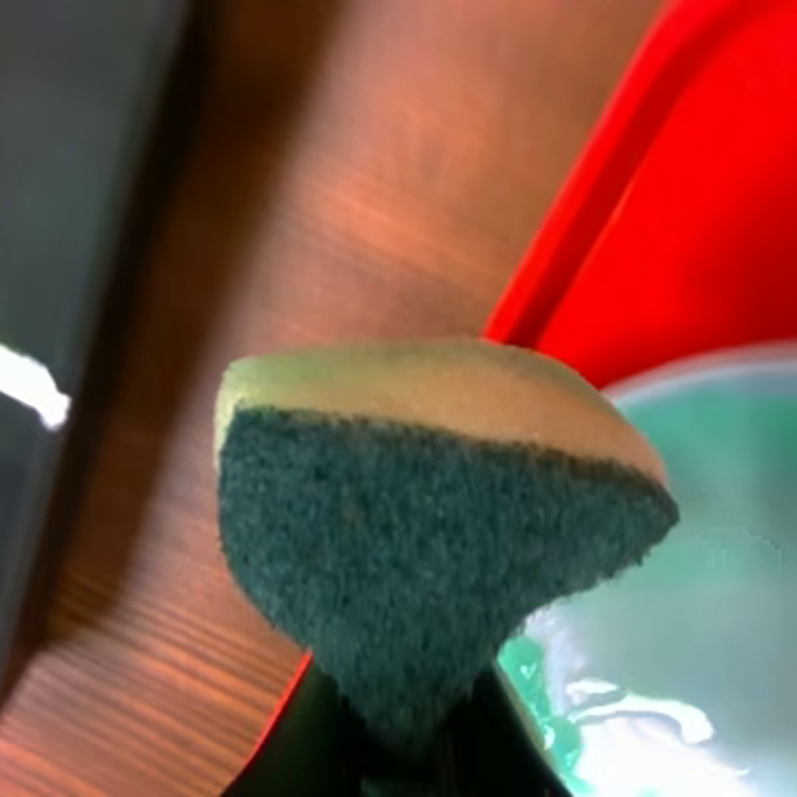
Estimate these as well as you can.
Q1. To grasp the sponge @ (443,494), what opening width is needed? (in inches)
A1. 1.7

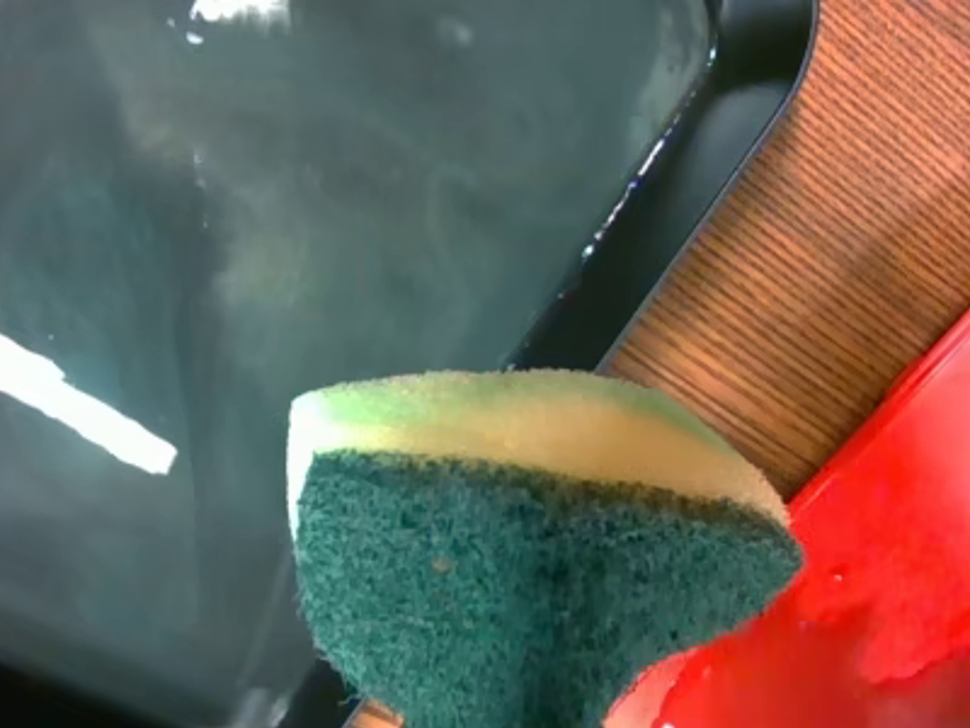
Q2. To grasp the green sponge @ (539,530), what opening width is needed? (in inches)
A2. 1.5

